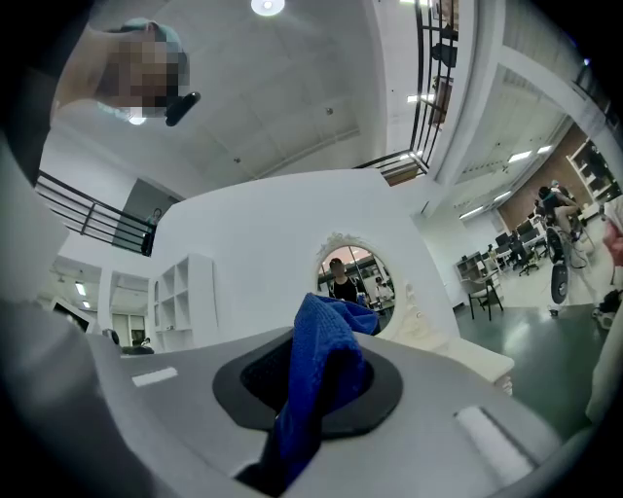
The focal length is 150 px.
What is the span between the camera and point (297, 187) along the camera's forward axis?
1227 millimetres

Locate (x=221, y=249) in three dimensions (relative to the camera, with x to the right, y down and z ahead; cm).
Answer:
(-89.9, -2.6, 133.1)

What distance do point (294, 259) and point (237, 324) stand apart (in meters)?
0.724

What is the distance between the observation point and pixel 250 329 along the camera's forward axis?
39.56 inches

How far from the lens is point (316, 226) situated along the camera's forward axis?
1.047 m

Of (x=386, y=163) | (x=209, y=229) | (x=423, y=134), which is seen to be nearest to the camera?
(x=209, y=229)

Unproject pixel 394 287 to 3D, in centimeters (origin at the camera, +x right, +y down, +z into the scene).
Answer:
(45.4, 19.5, 74.0)

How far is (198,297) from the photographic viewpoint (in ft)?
3.444

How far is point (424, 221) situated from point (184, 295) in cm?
491.8

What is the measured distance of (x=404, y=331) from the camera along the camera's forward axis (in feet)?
2.096

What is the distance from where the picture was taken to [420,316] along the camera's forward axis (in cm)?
63.6

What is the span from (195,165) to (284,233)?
14.823ft

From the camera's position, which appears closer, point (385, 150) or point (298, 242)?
point (298, 242)

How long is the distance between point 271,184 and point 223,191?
79.3 cm

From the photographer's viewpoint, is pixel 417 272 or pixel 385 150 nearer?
pixel 417 272

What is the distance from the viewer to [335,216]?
1.020 m

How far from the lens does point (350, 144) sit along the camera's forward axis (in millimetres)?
4036

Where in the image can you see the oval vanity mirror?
(352,277)
